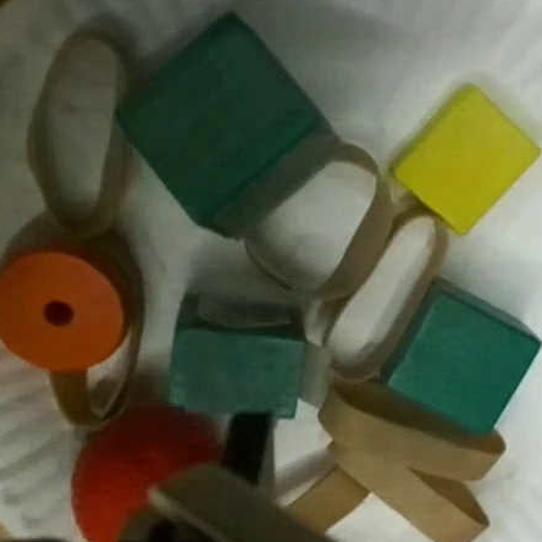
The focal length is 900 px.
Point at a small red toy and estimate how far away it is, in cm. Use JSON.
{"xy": [156, 440], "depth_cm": 23.6}
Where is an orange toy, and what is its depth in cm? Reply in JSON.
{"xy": [54, 299], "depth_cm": 23.2}
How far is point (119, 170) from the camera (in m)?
0.242
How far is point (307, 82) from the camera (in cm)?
24.2
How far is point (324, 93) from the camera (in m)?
0.244
